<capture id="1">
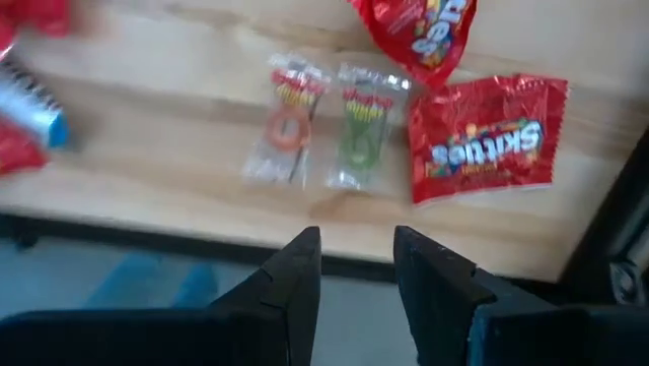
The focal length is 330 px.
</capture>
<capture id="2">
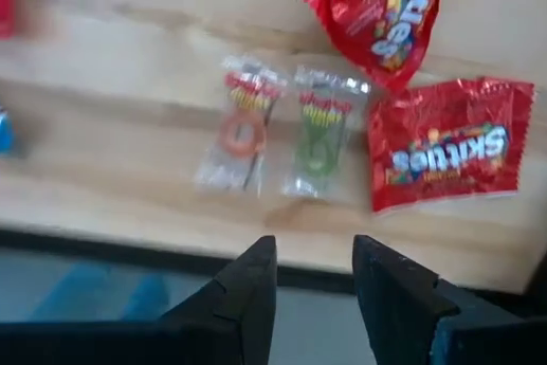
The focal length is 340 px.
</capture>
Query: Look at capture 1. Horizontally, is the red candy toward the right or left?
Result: right
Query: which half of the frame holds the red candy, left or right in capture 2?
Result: right
